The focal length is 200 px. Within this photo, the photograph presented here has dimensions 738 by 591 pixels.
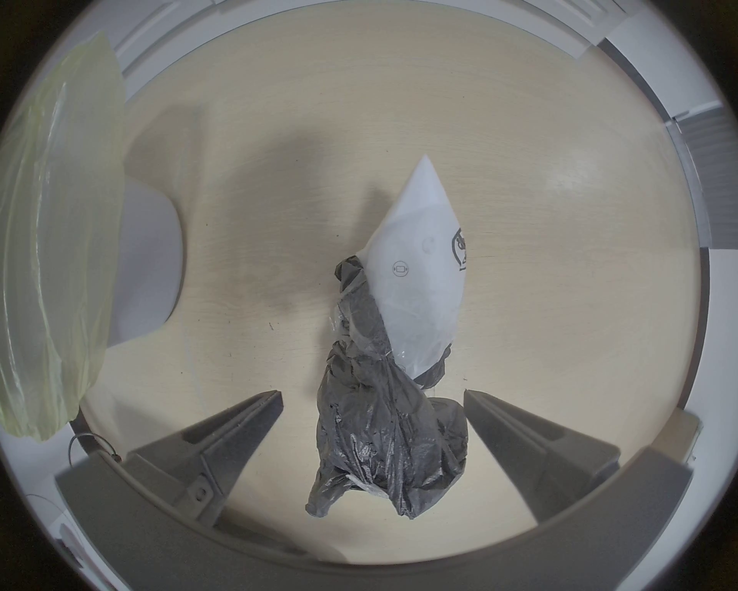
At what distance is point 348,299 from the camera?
110 millimetres

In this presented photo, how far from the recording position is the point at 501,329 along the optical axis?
0.569ft

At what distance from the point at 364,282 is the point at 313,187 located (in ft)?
0.384

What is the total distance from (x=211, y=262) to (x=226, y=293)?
0.123 ft

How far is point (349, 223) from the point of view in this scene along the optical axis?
0.544 feet

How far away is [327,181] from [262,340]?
159 mm

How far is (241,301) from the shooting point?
171 mm

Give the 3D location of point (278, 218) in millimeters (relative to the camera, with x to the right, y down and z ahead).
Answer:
(-83, -70, 165)

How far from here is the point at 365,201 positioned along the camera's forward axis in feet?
0.539

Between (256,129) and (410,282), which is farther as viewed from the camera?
(256,129)

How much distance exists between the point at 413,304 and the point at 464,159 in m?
0.165

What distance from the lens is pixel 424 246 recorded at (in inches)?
3.60

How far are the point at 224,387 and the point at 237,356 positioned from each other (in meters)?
0.047

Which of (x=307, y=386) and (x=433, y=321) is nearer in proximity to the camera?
(x=433, y=321)

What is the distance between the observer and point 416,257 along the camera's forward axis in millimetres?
93

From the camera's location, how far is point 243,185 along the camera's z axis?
163 millimetres

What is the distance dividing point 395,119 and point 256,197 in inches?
6.15

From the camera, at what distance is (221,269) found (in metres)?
0.170

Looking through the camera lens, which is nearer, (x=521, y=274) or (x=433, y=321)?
(x=433, y=321)

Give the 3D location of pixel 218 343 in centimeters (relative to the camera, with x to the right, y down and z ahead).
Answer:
(-15.6, 4.9, 17.4)

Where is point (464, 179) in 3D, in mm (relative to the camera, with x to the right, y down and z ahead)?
(90, -109, 162)
